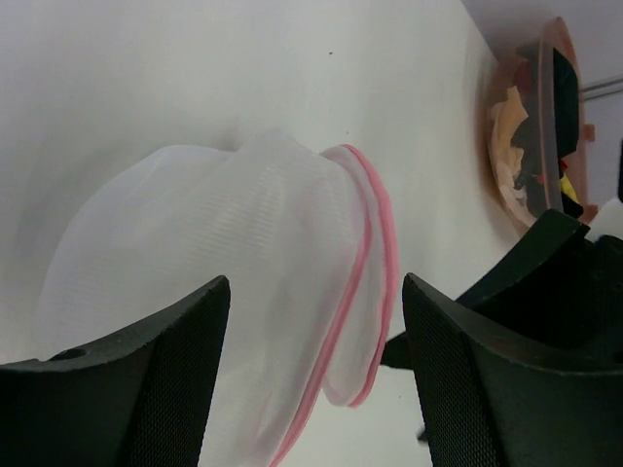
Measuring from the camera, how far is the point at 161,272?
22.6 centimetres

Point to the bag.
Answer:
(254,253)

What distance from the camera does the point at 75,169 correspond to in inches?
8.02

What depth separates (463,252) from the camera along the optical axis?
1.858 ft

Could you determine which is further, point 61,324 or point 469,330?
point 61,324

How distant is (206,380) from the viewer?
118mm

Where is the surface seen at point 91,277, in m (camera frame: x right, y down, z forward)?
(-0.121, 0.023, 0.203)

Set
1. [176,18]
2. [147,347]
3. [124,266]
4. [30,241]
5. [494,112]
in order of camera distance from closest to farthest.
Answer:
[147,347], [30,241], [124,266], [176,18], [494,112]

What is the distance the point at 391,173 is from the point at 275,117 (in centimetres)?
17.2

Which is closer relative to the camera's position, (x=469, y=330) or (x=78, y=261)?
(x=469, y=330)

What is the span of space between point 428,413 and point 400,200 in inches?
13.79

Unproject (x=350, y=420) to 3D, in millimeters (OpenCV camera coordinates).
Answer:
(32, 175, 358)

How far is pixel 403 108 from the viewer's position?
0.460 meters

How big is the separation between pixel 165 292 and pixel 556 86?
25.94 inches

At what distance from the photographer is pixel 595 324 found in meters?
0.173

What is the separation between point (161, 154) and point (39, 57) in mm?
75

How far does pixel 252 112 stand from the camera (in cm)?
29.4

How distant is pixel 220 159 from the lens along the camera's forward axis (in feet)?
0.878
